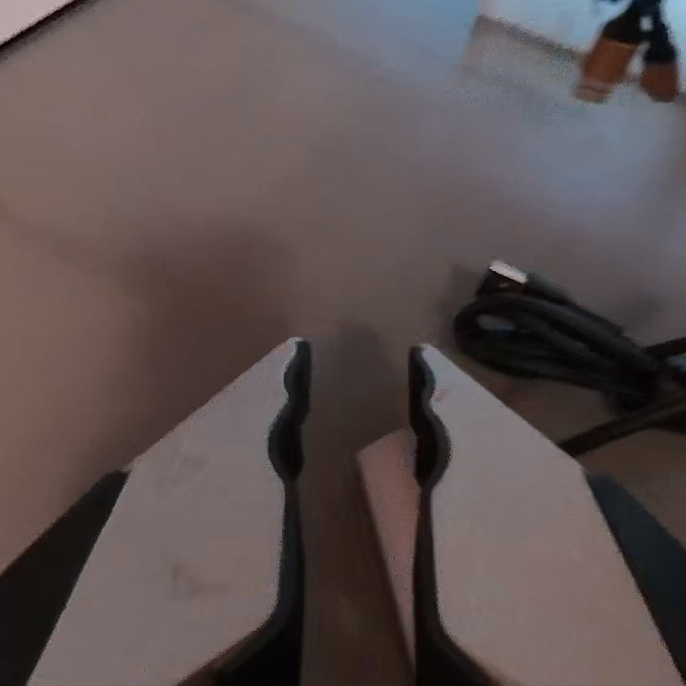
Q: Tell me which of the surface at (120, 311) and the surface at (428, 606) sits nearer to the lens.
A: The surface at (428, 606).
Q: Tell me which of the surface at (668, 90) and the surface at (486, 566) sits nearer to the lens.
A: The surface at (486, 566).
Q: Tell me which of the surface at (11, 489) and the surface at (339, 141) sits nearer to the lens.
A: The surface at (11, 489).
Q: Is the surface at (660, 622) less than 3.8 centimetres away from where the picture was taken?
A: Nope.
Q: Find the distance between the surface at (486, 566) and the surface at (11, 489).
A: ~15.3 centimetres.
